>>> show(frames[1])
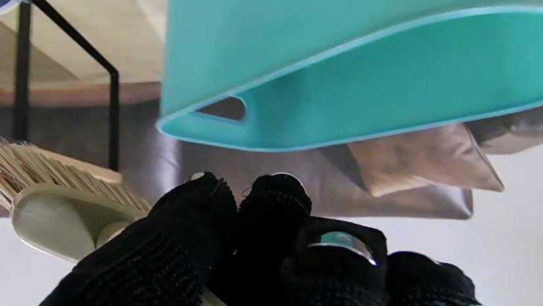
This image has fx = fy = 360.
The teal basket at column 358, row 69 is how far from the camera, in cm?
34.4 centimeters
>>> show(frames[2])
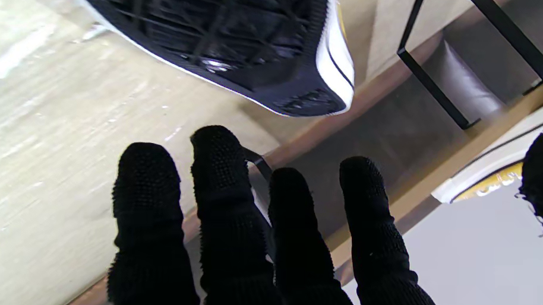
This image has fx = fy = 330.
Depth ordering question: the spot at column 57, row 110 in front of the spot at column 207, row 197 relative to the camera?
no
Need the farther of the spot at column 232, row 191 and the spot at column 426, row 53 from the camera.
the spot at column 426, row 53
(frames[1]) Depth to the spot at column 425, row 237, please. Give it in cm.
51.8 centimeters
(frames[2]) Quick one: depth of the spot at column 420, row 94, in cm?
48.8 centimeters
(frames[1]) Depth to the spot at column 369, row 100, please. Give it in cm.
33.6 centimeters
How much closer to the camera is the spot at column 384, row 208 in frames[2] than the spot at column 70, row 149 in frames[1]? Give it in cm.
41.7 centimeters
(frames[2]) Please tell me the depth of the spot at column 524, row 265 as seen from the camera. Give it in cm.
39.8 centimeters
